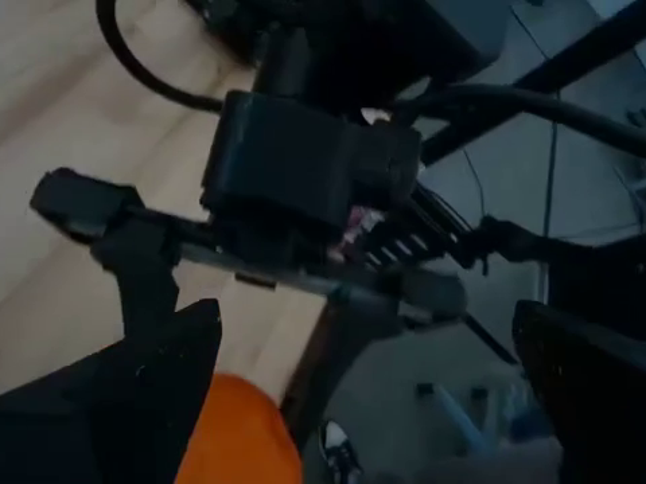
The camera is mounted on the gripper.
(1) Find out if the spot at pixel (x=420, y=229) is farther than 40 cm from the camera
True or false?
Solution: True.
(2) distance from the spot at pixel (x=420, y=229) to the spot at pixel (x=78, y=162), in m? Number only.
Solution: 0.621
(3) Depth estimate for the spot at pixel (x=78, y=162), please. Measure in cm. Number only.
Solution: 53.1
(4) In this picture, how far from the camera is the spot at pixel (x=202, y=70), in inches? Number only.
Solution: 27.2
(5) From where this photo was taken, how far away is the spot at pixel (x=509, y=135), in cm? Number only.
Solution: 340.9
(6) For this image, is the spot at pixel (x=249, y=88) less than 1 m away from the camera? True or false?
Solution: True.
